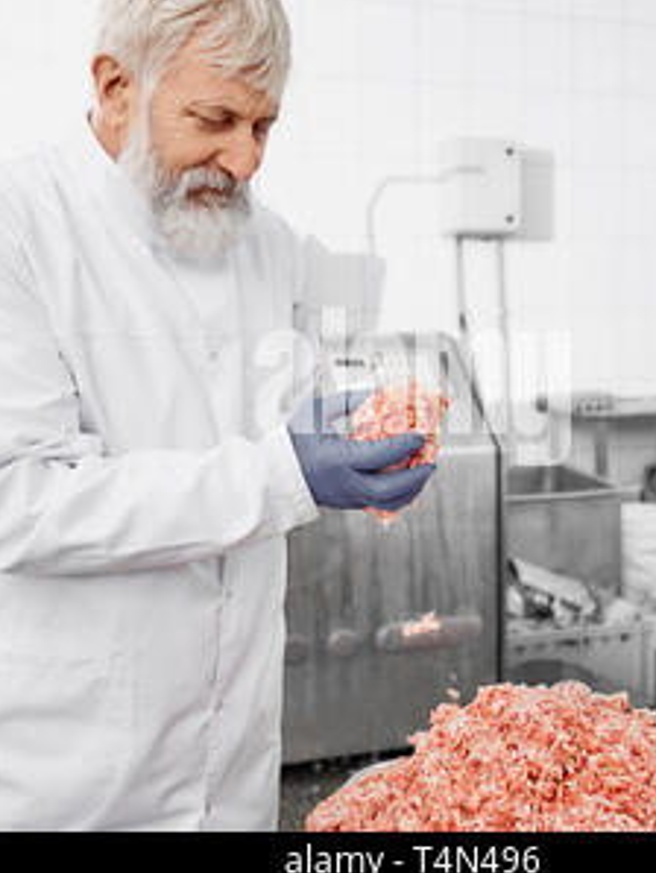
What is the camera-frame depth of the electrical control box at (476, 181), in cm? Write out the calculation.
Edge pixels: (481, 137), (481, 238)
Actual span parallel to the image plane ~ 34.1 cm
Span in the image = 238 - 137 = 101 px
Focal length ~ 950 px
Depth = focal length * actual span / span in the image = 950 * 34.1 / 101 = 320.7 cm
